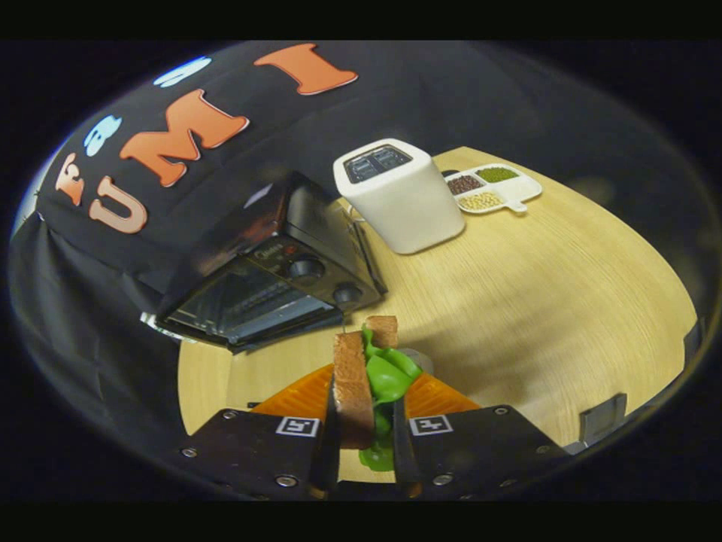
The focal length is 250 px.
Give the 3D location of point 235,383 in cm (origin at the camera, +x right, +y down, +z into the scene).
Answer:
(-26.7, 26.7, 41.8)

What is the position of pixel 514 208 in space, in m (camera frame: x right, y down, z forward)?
(0.236, -0.114, 0.319)

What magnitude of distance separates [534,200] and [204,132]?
2.529ft

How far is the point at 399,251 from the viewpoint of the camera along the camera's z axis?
378 millimetres

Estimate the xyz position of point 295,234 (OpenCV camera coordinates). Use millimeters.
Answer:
(-61, -39, 220)

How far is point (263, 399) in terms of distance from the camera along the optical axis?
0.35 meters

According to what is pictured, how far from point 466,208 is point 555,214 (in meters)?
0.15

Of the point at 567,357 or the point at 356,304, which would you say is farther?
the point at 356,304

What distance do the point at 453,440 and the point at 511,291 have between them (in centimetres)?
26.0

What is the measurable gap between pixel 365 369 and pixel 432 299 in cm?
22.8

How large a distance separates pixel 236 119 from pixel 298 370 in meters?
0.68

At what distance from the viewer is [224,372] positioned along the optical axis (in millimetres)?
458

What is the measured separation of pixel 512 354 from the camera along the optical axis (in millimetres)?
215

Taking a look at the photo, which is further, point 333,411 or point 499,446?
point 333,411

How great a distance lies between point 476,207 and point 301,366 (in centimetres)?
41.4

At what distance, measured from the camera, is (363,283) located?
29.4 centimetres

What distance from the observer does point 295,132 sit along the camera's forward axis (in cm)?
53.0

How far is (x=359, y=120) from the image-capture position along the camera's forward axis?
53.2 cm

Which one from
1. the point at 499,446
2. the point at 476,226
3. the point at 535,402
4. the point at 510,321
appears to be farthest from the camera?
the point at 476,226

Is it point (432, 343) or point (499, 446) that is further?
point (432, 343)

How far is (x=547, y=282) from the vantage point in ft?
0.78

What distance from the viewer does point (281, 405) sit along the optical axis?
0.09m

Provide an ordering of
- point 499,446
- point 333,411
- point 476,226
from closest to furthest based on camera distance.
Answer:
point 499,446 → point 333,411 → point 476,226
